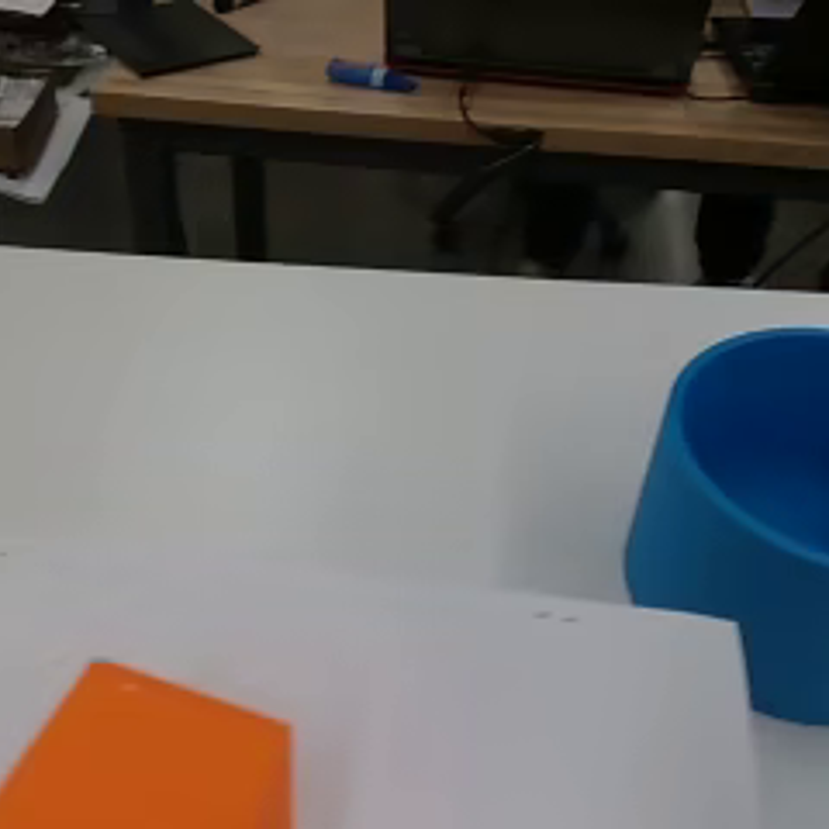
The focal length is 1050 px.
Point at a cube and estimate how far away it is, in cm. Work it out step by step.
Pixel: (143, 761)
Opposite edges: (29, 746), (291, 746)
Size in the image = 291 - 29 = 262 px
Actual size ≈ 5.8 cm
Distance = focal length × actual size / size in the image = 1050 × 5.8 / 262 = 23.2 cm
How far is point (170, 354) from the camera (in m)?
0.683
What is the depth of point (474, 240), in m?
2.541
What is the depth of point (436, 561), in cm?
55.5
